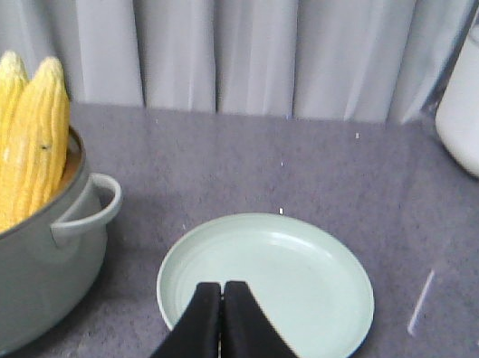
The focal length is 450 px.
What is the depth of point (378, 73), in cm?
68.9
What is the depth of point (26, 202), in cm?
35.6
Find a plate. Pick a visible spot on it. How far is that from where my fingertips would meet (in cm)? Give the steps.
Where the fingertips would meet: at (223, 315), depth ≈ 12.0 cm
Plate: at (311, 287), depth ≈ 43.6 cm
Ahead = object depth − fingertip depth = 43.6 − 12.0 = 31.6 cm
Right of the fingertips ≈ 8.5 cm
Down from the fingertips ≈ 5.2 cm
Straight-line distance = √(ahead² + right² + down²) = √(31.6² + 8.5² + 5.2²) = 33.1 cm
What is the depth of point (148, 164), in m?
0.618
